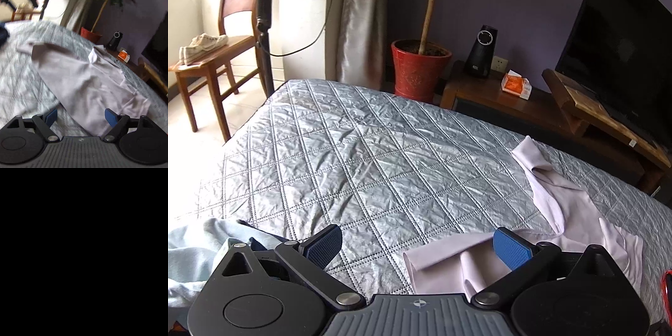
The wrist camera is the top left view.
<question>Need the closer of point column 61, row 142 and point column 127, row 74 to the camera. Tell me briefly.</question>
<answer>Going with point column 61, row 142.</answer>
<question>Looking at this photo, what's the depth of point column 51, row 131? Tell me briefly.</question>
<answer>Depth: 61 mm.</answer>
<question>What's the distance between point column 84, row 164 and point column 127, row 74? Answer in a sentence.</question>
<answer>The distance is about 476 mm.</answer>
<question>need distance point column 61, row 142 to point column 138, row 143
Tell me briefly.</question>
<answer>50 mm or so.</answer>
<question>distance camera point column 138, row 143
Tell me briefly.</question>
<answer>Looks like 43 mm.</answer>
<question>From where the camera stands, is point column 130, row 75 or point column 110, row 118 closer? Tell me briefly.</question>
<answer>Point column 110, row 118, it seems.</answer>
